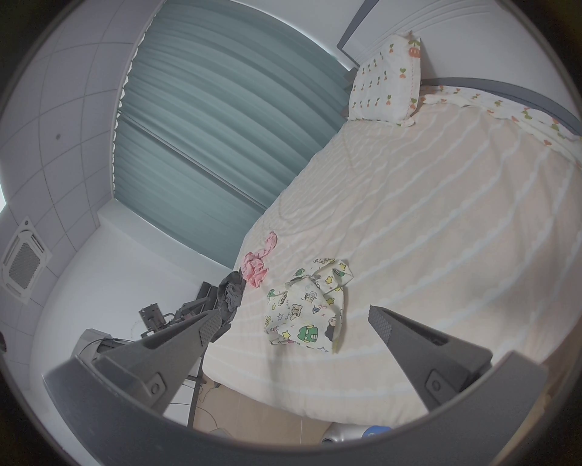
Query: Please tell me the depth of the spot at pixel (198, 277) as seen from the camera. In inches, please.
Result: Around 95.6 inches
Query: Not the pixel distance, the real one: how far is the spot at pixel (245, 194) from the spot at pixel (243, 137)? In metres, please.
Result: Around 0.649 metres
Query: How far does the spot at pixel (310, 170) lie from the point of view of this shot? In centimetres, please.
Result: Around 110.0 centimetres
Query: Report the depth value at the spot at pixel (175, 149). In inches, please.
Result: Around 56.7 inches
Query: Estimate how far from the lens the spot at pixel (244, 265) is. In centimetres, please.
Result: Around 90.7 centimetres
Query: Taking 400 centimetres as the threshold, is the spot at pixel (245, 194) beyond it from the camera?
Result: No
